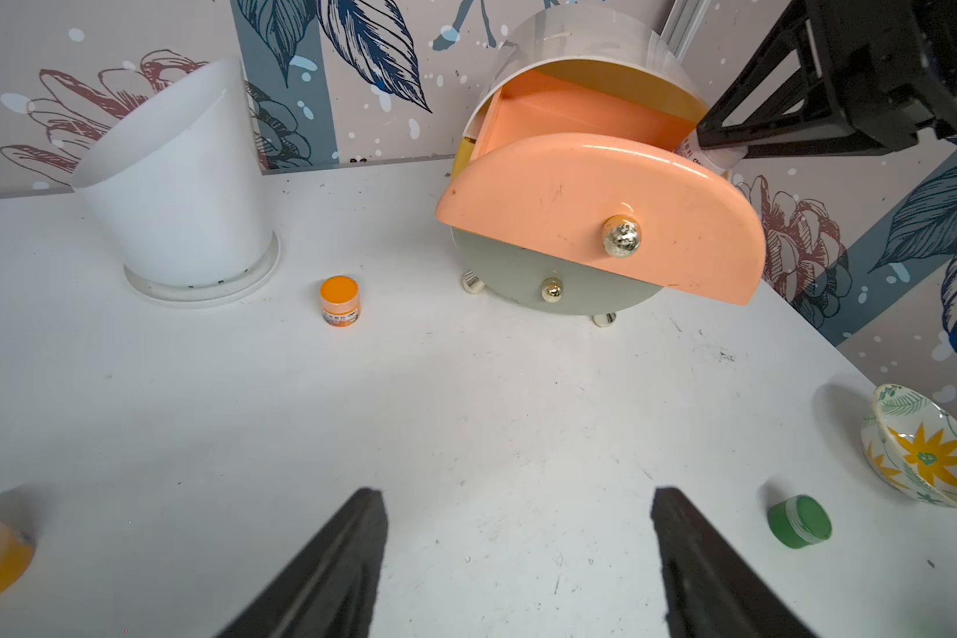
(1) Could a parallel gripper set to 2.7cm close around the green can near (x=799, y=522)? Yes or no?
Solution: No.
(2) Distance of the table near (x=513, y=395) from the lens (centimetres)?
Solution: 37.2cm.
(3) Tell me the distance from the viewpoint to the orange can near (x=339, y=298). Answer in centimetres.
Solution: 35.2cm.
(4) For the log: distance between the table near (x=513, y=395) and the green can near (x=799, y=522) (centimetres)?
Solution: 26.1cm.
